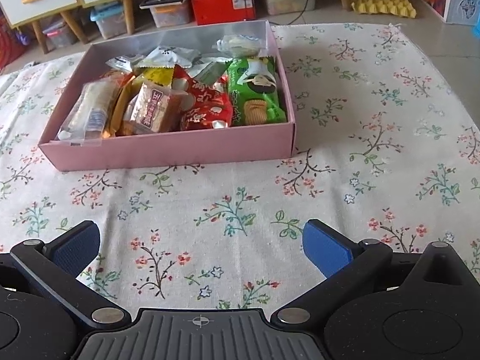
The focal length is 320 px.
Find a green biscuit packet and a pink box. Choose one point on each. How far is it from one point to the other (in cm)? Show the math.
Green biscuit packet: at (251, 86), depth: about 29.7 cm
Pink box: at (268, 142), depth: about 27.3 cm
Offset in the image plane: about 5.4 cm
Depth offset = 29.7 - 27.3 = 2.4 cm
Total distance = sqrt(offset in the image plane^2 + depth offset^2) = sqrt(5.4^2 + 2.4^2) = 5.9 cm
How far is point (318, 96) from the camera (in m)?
0.336
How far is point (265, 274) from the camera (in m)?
0.221
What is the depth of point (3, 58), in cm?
131.7
